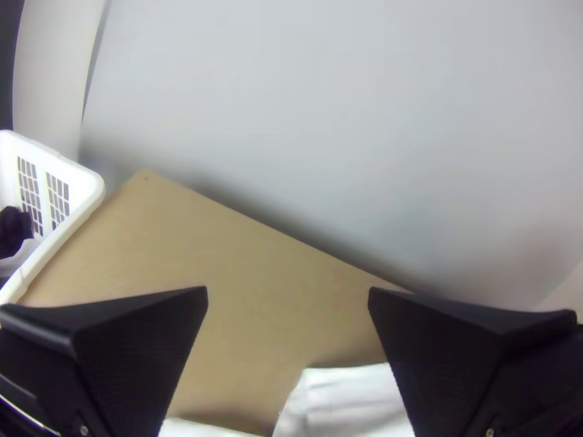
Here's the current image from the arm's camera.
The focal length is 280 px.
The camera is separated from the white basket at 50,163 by 37.5 cm.
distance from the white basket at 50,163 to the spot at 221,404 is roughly 50.7 cm
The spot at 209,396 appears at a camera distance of 25.9 cm.
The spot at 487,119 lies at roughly 51.3 cm from the camera.
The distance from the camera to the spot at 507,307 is 83.7 cm.
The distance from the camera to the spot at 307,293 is 45.2 cm.
